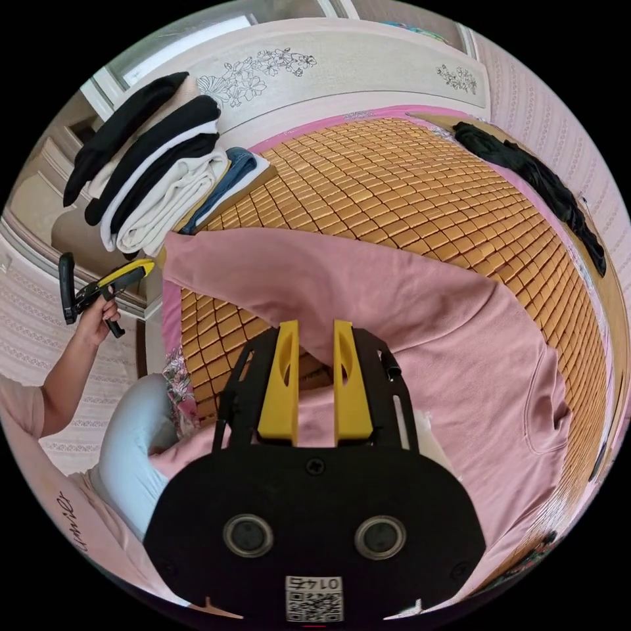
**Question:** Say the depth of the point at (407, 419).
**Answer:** ~6.1 cm

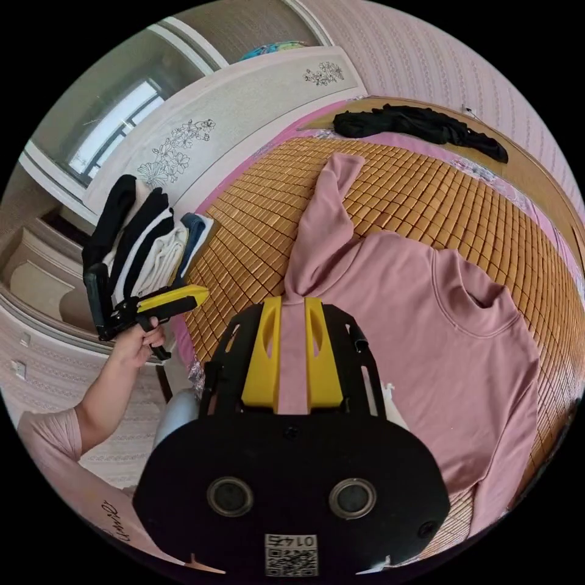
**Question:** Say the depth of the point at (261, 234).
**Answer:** ~40.5 cm

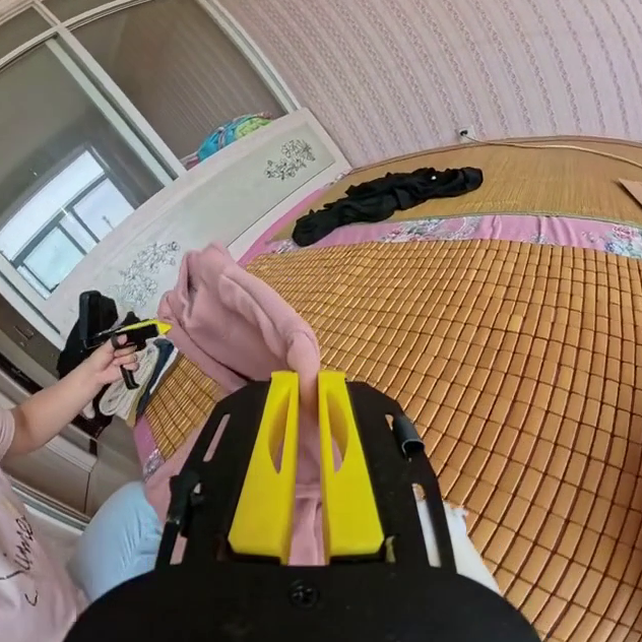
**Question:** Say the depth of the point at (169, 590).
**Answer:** ~3.3 cm

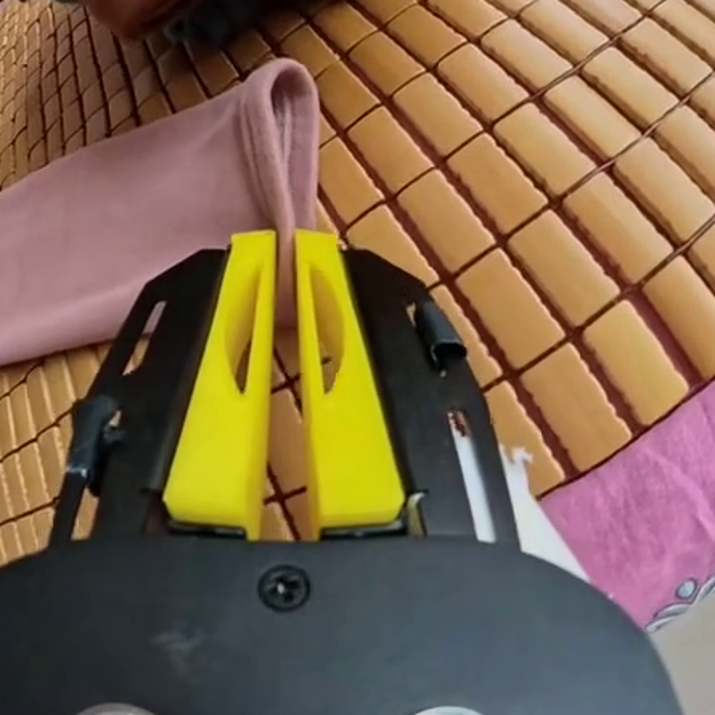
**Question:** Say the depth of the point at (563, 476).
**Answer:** ~13.6 cm

